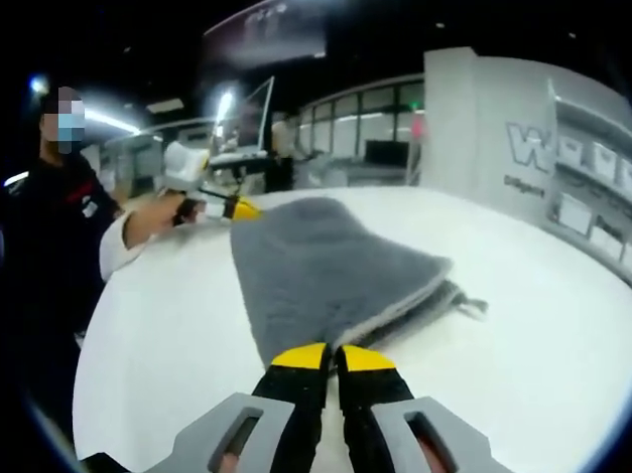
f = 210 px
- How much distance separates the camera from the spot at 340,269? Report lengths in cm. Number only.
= 20
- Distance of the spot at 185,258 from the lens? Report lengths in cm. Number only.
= 26
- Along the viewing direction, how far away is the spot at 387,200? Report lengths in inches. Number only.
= 24
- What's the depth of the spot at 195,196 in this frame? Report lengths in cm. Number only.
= 30
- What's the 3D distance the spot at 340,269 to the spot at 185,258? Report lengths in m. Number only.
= 0.22
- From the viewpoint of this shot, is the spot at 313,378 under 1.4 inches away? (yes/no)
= no
